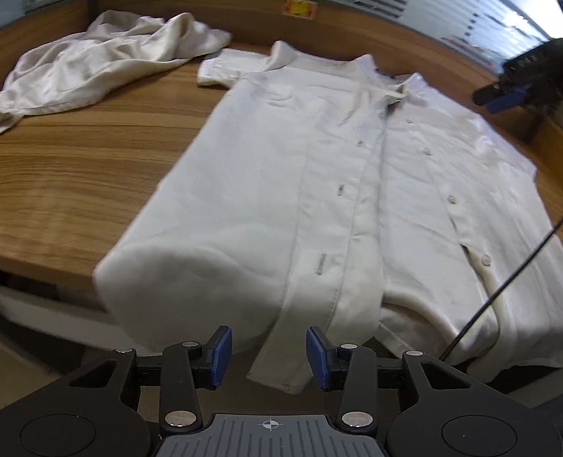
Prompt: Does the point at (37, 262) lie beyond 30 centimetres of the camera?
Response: no

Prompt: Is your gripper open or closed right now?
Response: It is open

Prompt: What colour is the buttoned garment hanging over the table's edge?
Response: White

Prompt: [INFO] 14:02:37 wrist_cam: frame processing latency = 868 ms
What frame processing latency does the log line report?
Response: 868 ms

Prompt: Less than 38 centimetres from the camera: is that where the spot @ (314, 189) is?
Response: yes

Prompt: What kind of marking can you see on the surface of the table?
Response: The table has a brown wood-grain pattern running along it.

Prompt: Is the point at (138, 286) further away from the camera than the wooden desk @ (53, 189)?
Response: no

